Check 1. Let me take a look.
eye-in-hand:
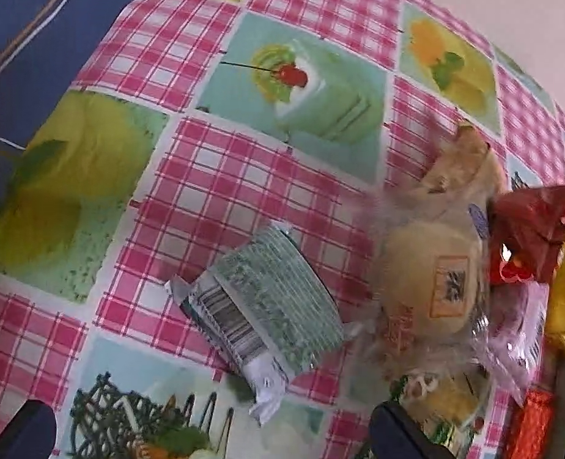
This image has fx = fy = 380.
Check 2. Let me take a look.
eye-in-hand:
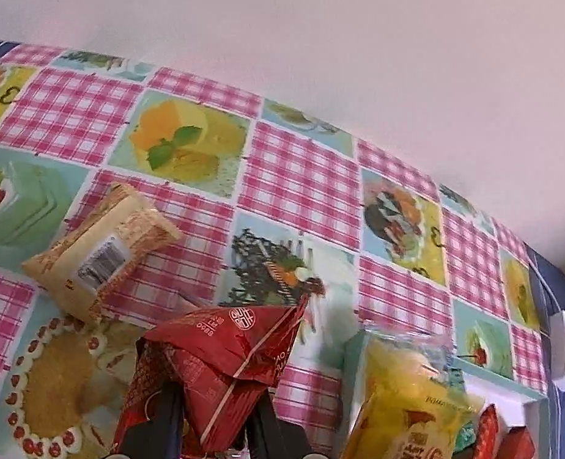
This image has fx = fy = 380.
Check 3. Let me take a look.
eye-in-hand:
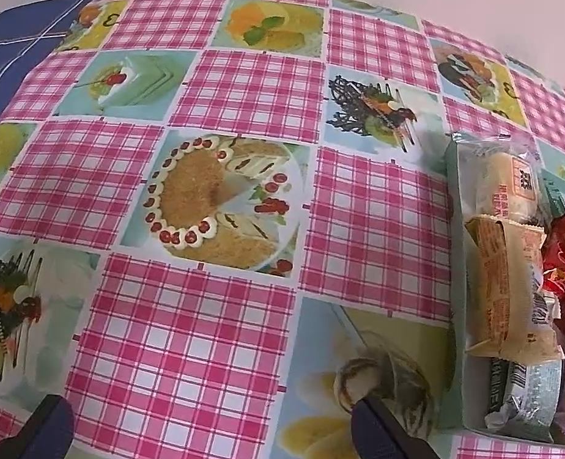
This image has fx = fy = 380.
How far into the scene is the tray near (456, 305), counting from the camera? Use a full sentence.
The distance between the lens and the tray near (456, 305) is 21.9 centimetres.
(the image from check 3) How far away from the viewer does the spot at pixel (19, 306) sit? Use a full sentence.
The camera depth at the spot at pixel (19, 306) is 20.4 centimetres.
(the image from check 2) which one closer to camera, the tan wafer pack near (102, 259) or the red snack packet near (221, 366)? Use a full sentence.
Of the tan wafer pack near (102, 259) and the red snack packet near (221, 366), the camera is closer to the red snack packet.
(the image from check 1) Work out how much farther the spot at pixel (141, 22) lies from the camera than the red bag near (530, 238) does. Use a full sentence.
The depth of the spot at pixel (141, 22) minus the depth of the red bag near (530, 238) comes out to 4.4 centimetres.
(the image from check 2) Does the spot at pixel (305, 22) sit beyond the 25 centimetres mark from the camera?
Yes.
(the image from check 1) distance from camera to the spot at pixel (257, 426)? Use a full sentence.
The range from the camera to the spot at pixel (257, 426) is 15.6 centimetres.
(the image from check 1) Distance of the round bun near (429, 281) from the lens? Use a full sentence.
In camera coordinates, the round bun near (429, 281) has a depth of 16.0 centimetres.
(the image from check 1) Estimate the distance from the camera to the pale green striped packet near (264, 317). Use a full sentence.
Looking through the camera, the pale green striped packet near (264, 317) is about 14.8 centimetres away.
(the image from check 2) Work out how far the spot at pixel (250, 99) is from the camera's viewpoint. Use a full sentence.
Seen from the camera, the spot at pixel (250, 99) lies at a depth of 42.2 centimetres.
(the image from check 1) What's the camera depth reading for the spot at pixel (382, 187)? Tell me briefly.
The depth of the spot at pixel (382, 187) is 22.9 centimetres.
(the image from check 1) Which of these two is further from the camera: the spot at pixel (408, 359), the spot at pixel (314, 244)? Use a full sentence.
Checking the spot at pixel (408, 359) against the spot at pixel (314, 244), the farther from the camera turns out to be the spot at pixel (314, 244).
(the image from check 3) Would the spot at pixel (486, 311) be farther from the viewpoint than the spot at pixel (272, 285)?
No.
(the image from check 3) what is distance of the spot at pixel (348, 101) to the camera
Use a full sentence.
The spot at pixel (348, 101) is at a depth of 33.2 centimetres.
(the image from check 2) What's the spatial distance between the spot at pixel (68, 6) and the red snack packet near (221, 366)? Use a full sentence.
The straight-line distance between the spot at pixel (68, 6) and the red snack packet near (221, 366) is 46.4 centimetres.
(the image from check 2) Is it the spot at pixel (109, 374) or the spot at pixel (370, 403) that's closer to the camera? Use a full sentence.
Between the spot at pixel (109, 374) and the spot at pixel (370, 403), the lens is nearest to the spot at pixel (370, 403).
